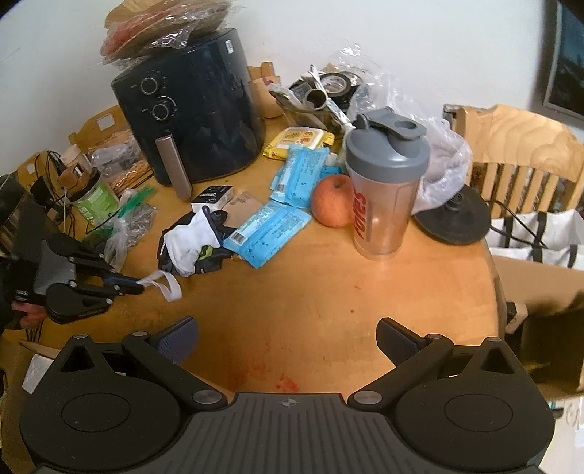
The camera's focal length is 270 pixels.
does the surface at (81,199) sit closer to the lens than the point located at (328,292) does No.
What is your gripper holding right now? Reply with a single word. Nothing
Report the depth value at the surface at (426,307). Spell it out. Twelve inches.
From the camera's viewpoint, is the red-orange apple located at (332,201) closer in than the surface at (278,108)? Yes.
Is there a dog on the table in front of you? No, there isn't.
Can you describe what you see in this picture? I see a cluttered wooden table with a lidded cup, a round reddish fruit, blue and yellow packets, crumpled plastic and a big dark container, with wooden chairs behind it and black gripper parts along the bottom edge.
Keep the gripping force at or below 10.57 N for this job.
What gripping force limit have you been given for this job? The gripping force limit is 10.57 N.
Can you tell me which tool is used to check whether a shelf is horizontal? A spirit level
